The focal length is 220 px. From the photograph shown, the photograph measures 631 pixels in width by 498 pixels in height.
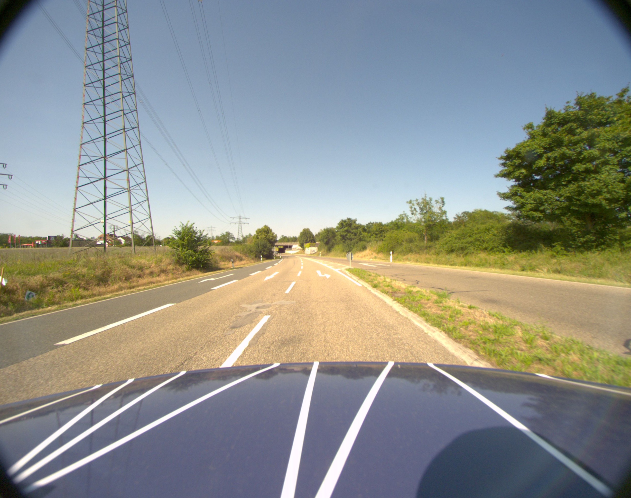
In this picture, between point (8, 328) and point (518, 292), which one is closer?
point (8, 328)

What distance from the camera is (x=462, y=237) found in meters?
19.7

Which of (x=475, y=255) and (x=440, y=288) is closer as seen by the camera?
(x=440, y=288)

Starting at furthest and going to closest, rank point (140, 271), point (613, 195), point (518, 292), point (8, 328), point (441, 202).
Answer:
1. point (441, 202)
2. point (140, 271)
3. point (613, 195)
4. point (518, 292)
5. point (8, 328)

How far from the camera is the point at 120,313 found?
677 centimetres

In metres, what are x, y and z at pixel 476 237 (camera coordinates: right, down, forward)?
(13.20, -1.13, 18.26)

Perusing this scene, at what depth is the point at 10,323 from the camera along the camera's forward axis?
19.9ft

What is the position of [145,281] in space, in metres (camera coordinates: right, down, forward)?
(-10.72, 1.87, 13.87)

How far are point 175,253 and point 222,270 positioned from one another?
5018mm

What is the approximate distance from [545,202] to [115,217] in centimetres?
4054

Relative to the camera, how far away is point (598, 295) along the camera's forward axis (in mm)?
7006

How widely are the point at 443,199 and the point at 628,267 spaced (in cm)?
1367

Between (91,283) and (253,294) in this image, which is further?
(91,283)

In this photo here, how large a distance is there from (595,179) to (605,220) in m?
2.73

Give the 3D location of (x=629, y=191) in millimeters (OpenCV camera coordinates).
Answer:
(13271, -2552, 9411)

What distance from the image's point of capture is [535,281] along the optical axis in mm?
10109

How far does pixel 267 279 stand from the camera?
13.6m

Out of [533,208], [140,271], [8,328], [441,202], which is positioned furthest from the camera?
[441,202]

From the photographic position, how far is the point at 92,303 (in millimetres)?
8377

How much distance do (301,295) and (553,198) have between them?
44.6 ft

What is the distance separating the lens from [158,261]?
18.3 meters

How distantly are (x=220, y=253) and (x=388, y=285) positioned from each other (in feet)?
88.5

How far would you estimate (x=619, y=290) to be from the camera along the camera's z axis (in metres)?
7.57
